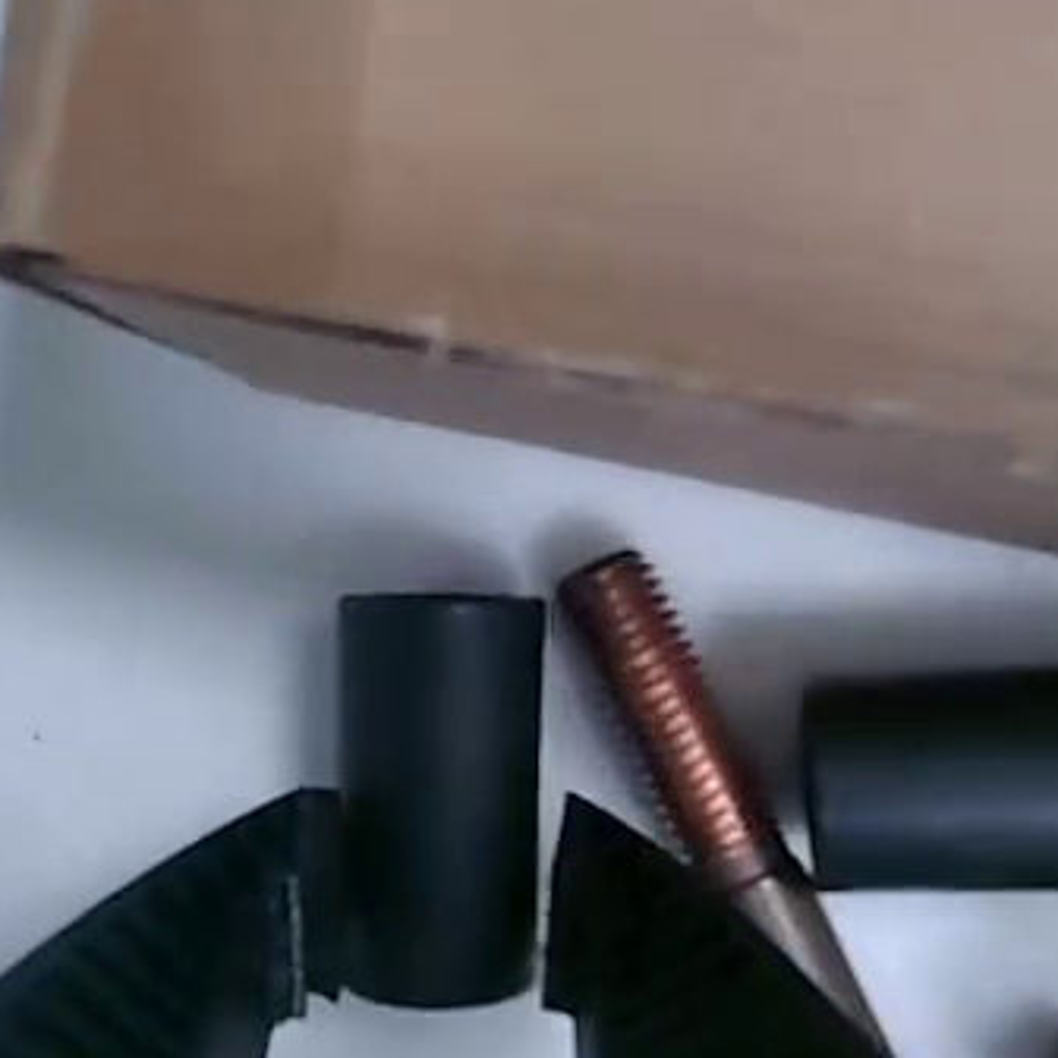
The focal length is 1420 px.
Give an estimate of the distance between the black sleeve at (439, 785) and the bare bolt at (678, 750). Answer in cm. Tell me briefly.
approx 2.3 centimeters

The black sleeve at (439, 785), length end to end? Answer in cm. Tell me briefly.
around 3.8 centimeters

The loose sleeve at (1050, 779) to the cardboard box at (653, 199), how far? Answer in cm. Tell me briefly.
Around 6.5 centimeters, point to point.

